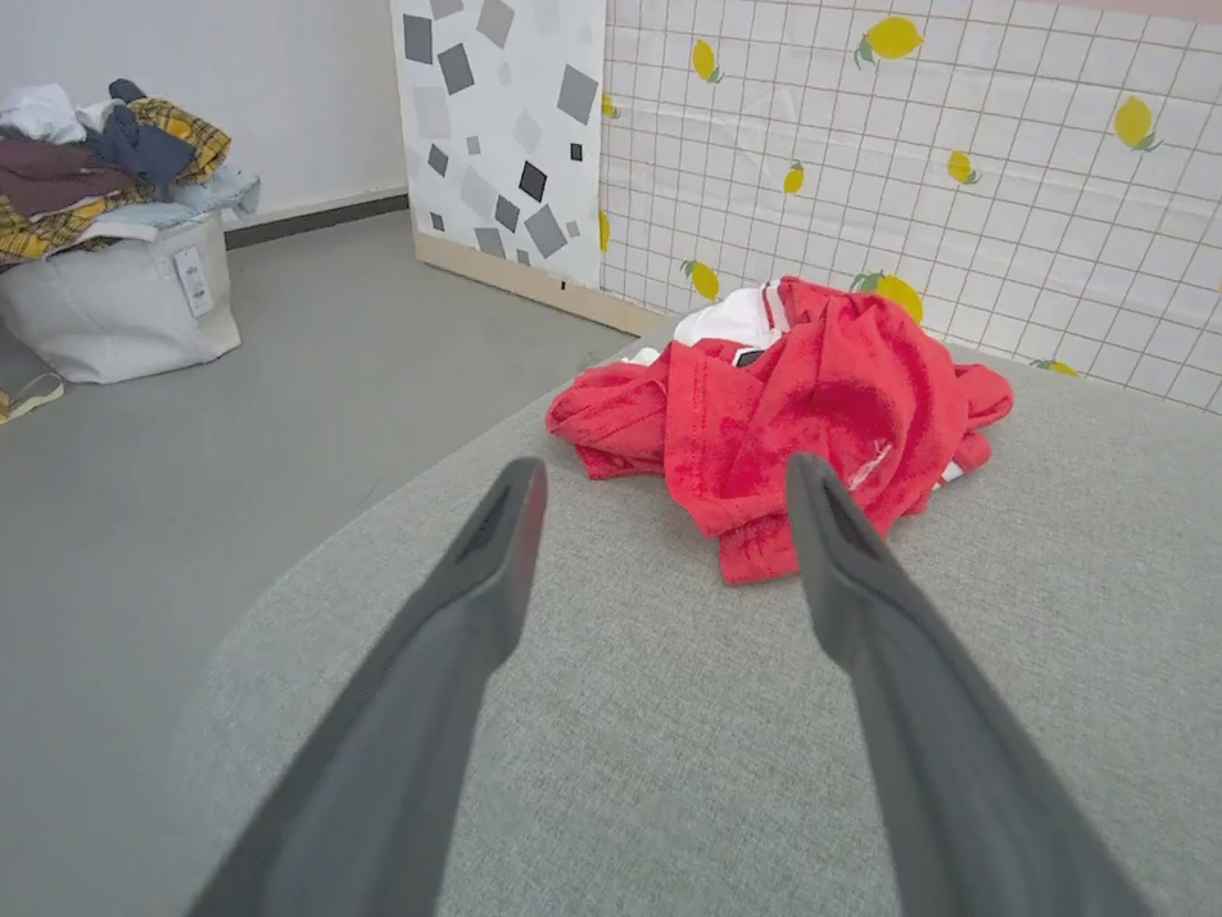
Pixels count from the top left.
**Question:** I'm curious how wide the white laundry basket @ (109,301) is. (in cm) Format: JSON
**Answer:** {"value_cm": 23.7}

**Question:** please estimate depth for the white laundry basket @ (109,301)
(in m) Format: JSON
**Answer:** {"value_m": 1.038}

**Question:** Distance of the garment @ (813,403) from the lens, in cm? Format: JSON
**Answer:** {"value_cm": 28.5}

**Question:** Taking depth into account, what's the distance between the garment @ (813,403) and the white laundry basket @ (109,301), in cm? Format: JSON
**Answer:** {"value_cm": 124.9}

